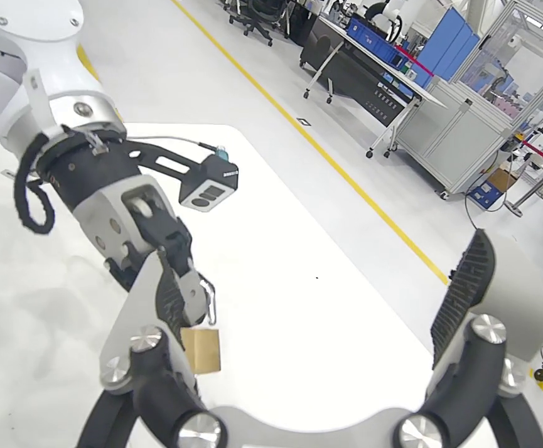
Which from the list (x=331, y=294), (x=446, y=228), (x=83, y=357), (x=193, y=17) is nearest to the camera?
(x=83, y=357)

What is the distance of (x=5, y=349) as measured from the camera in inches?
11.04

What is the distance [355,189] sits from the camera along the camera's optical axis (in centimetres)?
230.6

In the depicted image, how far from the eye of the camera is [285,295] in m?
0.434

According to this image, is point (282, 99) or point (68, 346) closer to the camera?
point (68, 346)

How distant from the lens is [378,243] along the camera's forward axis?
1.926m

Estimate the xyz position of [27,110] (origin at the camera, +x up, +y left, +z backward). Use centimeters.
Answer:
(7.9, 16.8, -21.2)

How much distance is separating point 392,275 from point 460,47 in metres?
5.847

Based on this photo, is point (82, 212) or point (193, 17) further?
point (193, 17)

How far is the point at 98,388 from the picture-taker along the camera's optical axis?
0.937 feet

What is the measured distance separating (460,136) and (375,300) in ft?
9.715

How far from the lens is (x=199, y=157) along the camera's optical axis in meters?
0.576

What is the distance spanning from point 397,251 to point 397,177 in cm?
114.3

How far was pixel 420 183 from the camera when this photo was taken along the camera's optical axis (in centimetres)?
292.2

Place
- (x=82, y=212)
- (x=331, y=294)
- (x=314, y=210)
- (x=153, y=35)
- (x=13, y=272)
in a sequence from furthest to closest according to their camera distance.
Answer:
(x=153, y=35), (x=314, y=210), (x=331, y=294), (x=13, y=272), (x=82, y=212)

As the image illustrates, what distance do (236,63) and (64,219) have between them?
3241 mm

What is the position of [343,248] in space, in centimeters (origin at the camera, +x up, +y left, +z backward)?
(-13.9, -44.8, -175.2)

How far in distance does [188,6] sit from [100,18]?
1.615 metres

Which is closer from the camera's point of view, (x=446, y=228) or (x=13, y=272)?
(x=13, y=272)

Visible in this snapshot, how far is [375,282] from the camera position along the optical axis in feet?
5.388

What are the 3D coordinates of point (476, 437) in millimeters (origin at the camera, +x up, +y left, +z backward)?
(-304, -291, -368)

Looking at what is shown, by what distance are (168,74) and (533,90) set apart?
10.724 feet

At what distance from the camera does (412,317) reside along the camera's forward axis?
1.558 meters
